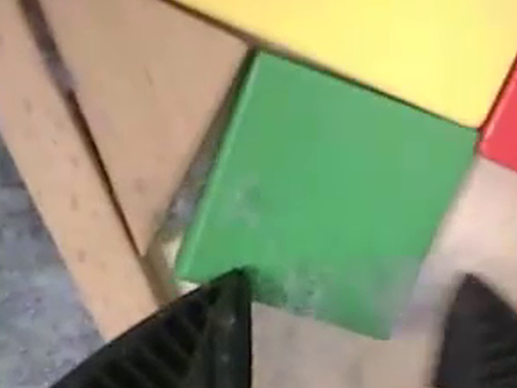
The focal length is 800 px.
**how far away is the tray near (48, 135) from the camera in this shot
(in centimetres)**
Approximately 11.2 cm

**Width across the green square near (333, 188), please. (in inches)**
Approximately 1.5 in

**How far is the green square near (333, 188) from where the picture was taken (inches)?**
Approximately 4.7 in

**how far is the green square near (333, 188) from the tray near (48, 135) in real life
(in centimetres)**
Approximately 4.2 cm

